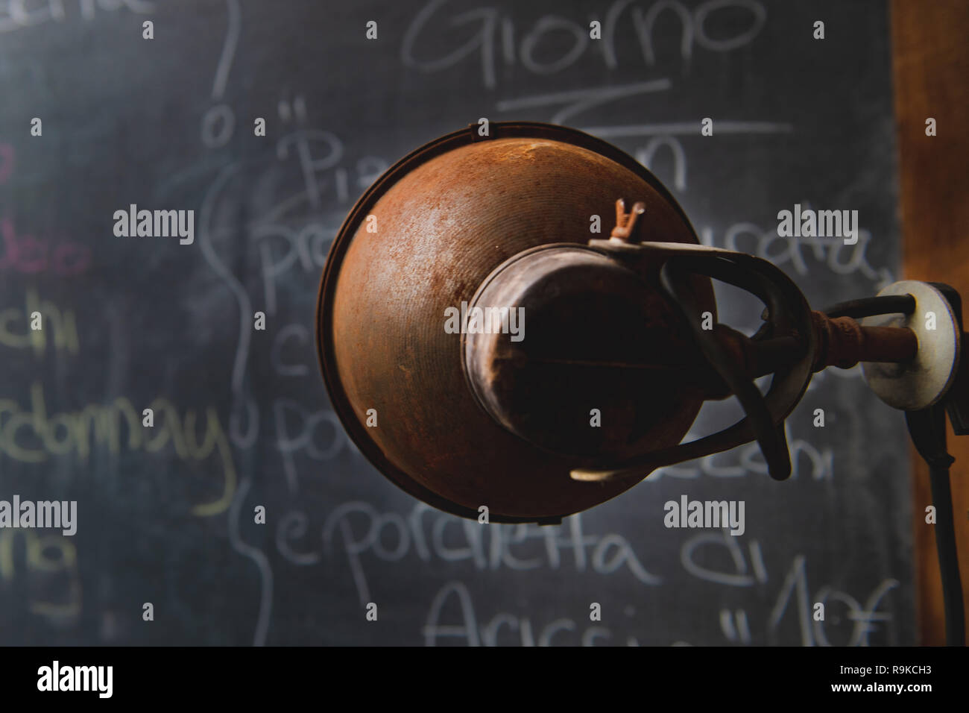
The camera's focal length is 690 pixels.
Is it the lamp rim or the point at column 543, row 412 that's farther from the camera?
The lamp rim
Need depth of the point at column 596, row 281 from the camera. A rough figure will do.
Roughly 228 millimetres
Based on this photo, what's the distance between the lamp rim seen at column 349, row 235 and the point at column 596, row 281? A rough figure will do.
Roughly 132 millimetres
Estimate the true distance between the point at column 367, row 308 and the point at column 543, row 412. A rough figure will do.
Roughly 87 millimetres
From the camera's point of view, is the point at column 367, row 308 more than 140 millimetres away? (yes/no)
Yes
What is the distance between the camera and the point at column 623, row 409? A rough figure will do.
Roughly 238 millimetres
